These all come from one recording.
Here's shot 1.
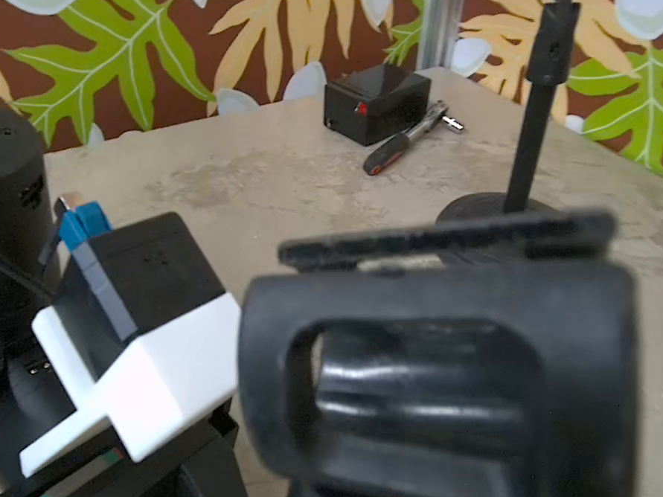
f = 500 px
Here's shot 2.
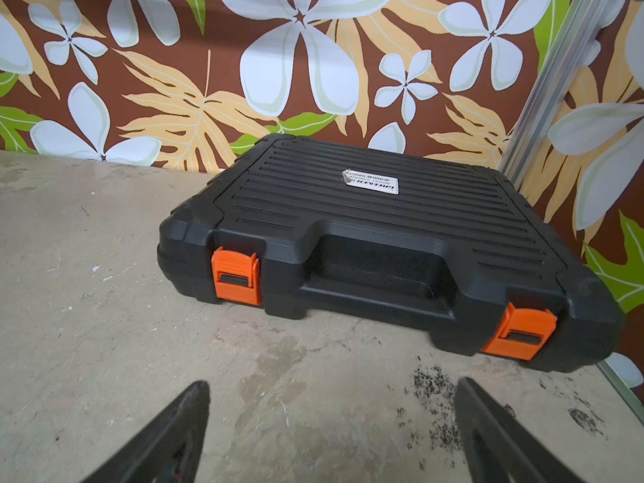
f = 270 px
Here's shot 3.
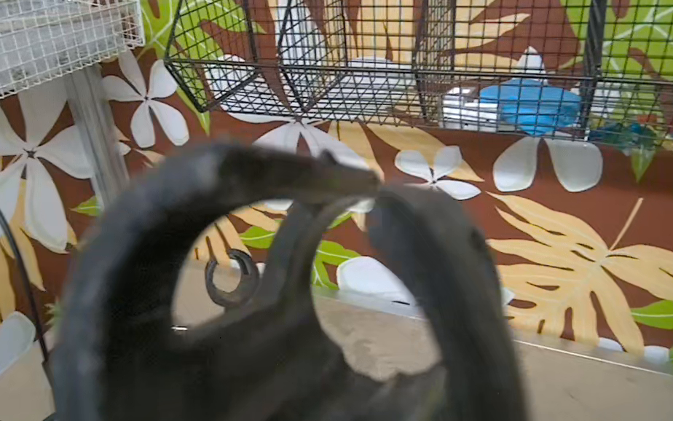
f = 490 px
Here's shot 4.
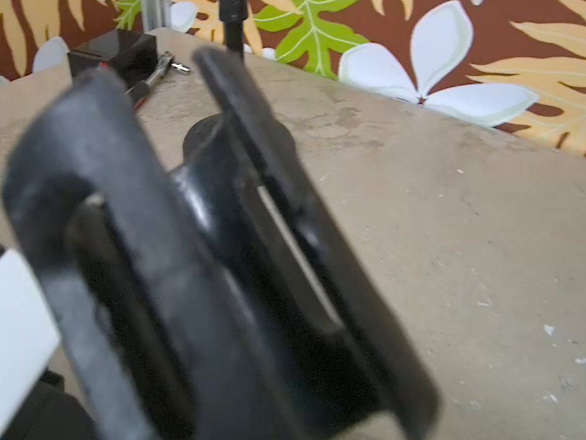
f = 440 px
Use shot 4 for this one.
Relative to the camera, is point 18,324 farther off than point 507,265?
No.
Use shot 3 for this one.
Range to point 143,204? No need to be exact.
50 mm.
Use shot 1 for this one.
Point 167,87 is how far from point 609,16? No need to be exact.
499 mm.
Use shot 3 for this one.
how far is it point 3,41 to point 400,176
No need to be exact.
416 mm.
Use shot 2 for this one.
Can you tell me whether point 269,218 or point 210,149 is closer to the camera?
Point 269,218.
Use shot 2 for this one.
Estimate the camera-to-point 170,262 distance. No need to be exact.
225 mm.
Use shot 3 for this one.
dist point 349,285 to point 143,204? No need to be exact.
646 mm.
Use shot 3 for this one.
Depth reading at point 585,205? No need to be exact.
523 mm.
